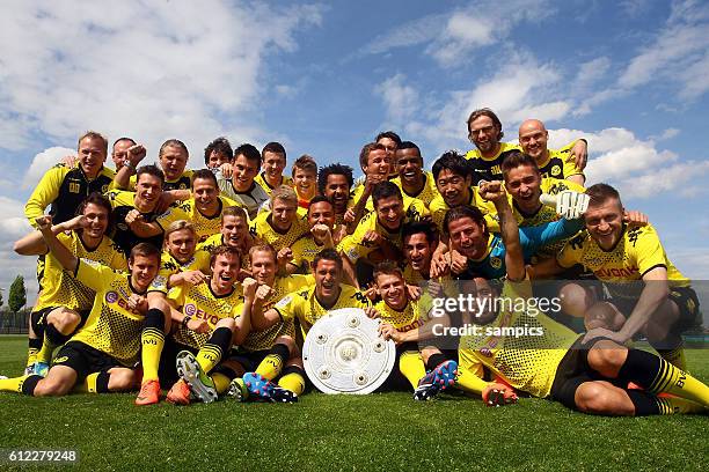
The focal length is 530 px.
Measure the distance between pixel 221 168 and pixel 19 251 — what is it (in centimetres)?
270

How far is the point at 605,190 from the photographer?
4301 millimetres

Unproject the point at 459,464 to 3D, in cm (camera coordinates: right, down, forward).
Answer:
(51, 111, 255)

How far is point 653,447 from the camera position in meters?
2.82

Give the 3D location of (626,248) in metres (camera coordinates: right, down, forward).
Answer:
(2.21, 0.10, 4.29)

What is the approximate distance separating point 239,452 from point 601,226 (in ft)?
10.7

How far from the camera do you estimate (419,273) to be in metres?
5.54

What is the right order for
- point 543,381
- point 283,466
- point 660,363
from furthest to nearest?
point 543,381
point 660,363
point 283,466

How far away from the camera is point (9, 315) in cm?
4084

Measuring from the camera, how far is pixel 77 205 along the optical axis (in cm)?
654

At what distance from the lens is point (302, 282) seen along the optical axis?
5746 mm

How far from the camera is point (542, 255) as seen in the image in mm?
4992

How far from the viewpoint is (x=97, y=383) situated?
189 inches

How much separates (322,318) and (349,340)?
14.0 inches

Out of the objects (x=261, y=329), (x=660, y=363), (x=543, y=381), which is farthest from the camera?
(x=261, y=329)

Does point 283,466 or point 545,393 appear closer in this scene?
point 283,466

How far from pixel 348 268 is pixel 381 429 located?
2.79 m

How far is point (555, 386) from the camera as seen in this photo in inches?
164

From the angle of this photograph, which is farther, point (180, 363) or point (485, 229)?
point (485, 229)

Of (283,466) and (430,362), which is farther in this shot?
(430,362)

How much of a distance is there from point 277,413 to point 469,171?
3.14 m

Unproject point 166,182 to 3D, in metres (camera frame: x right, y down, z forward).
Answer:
(-2.48, -0.71, 6.95)

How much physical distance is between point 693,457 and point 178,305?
14.4 ft
